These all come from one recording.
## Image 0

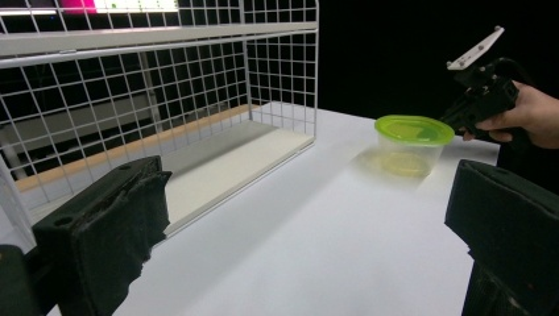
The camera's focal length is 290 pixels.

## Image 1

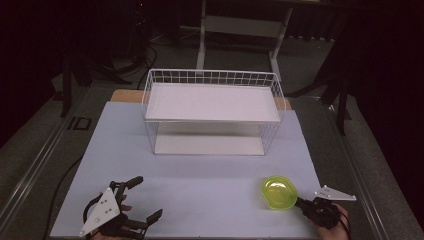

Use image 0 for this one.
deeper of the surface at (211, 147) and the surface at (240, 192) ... The surface at (211, 147).
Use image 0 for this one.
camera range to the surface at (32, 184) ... 409 mm.
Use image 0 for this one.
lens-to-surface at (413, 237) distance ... 296 mm.
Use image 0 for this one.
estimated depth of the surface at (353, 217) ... 328 mm.
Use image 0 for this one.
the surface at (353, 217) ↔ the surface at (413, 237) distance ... 64 mm.
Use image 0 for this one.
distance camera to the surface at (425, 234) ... 301 mm.
